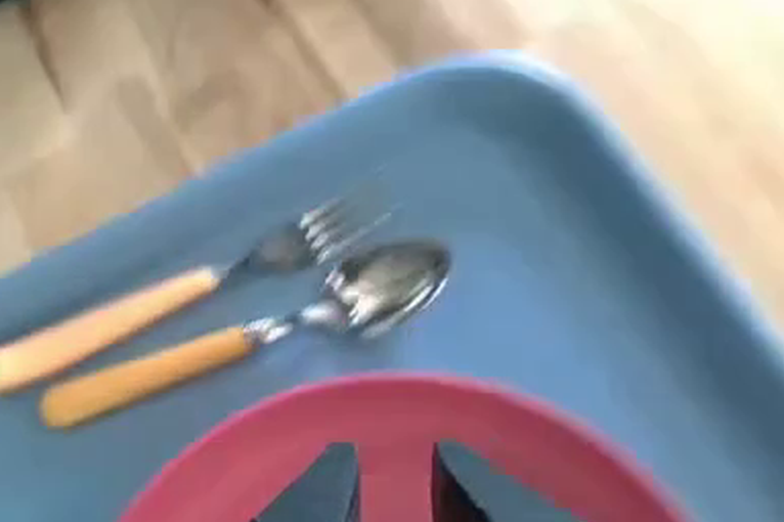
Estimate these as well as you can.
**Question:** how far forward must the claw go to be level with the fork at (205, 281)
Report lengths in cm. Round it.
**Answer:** 20 cm

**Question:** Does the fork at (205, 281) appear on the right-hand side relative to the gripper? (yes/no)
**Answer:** no

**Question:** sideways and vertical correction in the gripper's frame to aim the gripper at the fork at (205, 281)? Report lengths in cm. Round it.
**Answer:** 7 cm left, 2 cm down

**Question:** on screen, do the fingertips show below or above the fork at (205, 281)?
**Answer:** below

